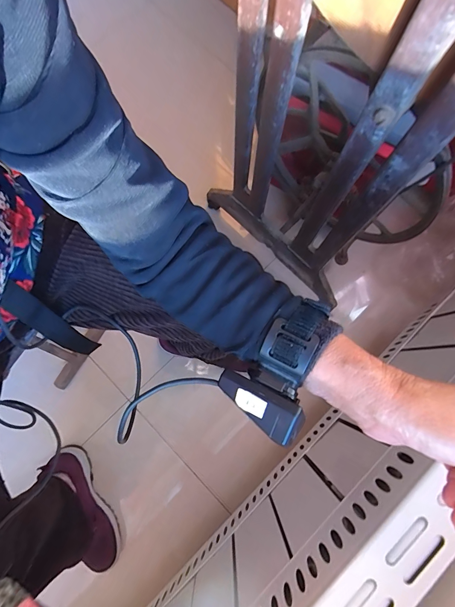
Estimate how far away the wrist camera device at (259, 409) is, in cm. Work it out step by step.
Edge pixels: (218, 381), (301, 428)
Real span ≈ 7.3 cm
Span in the image = √((301 - 218)² + (428 - 381)²) = 95 px
Focal length ≈ 340 px
Distance from the camera = focal length × real span / span in the image = 340 × 7.3 / 95 = 26.1 cm
